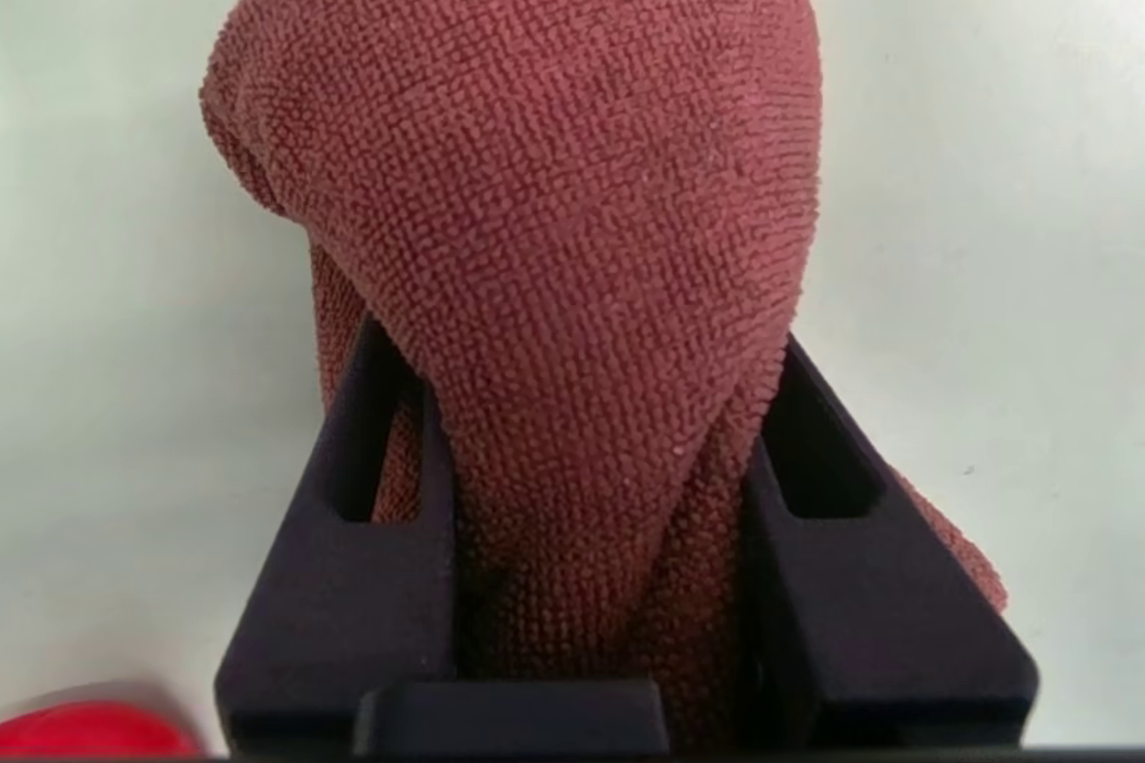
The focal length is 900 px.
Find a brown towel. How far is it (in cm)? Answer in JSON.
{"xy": [511, 96], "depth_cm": 8.0}
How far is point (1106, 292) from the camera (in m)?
0.175
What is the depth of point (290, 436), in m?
0.166
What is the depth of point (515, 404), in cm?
8.0
